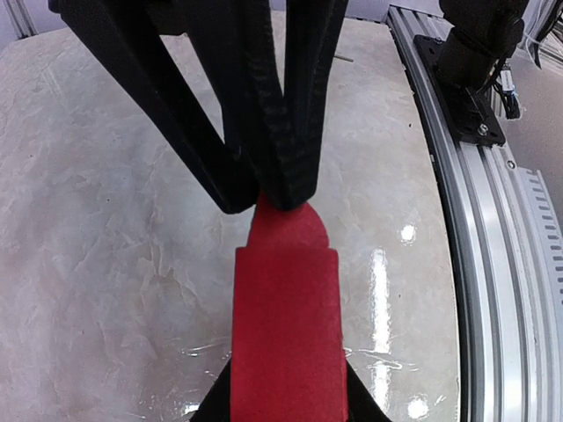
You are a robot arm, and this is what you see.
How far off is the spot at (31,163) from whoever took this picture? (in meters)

The camera is 0.240 m from the spot at (31,163).

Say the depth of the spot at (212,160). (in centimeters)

Looks like 8.0 cm.

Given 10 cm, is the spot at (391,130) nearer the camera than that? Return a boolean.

false

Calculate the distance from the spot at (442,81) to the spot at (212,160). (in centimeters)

Roughly 33.1 cm in a straight line.

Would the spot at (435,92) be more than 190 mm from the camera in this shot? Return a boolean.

true

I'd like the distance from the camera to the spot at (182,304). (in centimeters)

It's 18.9 cm away.

